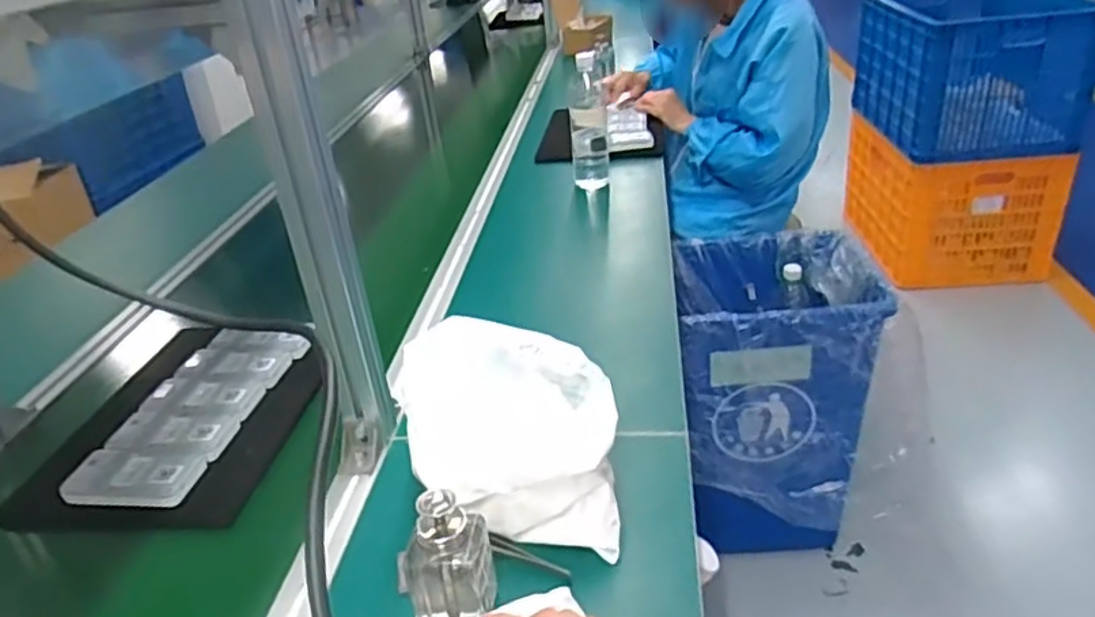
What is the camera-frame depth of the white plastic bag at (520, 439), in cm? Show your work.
Edges: (506, 324), (506, 537)
Actual span across the view ≈ 18.9 cm
Apparent span = 537 - 324 = 213 px
Focal length ≈ 770 px
Depth = focal length × actual span / apparent span = 770 × 18.9 / 213 = 68.3 cm
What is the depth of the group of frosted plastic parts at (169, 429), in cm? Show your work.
Edges: (107, 506), (280, 333)
Actual span across the view ≈ 27.0 cm
Apparent span = √((280 - 107)² + (506 - 333)²) = 245 px
Depth = focal length × actual span / apparent span = 770 × 27.0 / 245 = 84.9 cm
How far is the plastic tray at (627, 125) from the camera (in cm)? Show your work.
Edges: (613, 103), (613, 153)
Actual span across the view ≈ 9.9 cm
Apparent span = 153 - 103 = 50 px
Depth = focal length × actual span / apparent span = 770 × 9.9 / 50 = 152.5 cm
